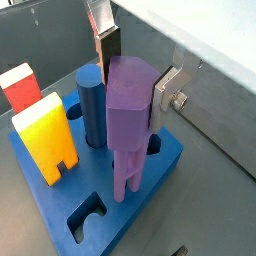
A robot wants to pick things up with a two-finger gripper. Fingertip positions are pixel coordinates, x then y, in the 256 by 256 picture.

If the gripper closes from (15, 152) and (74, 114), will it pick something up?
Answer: Yes

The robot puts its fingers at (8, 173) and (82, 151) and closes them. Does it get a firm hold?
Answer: No

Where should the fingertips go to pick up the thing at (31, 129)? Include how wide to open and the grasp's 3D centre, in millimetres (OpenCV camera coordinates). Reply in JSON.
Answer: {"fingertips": [[13, 140], [79, 123]], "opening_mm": 81, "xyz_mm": [-100, 4, 200]}

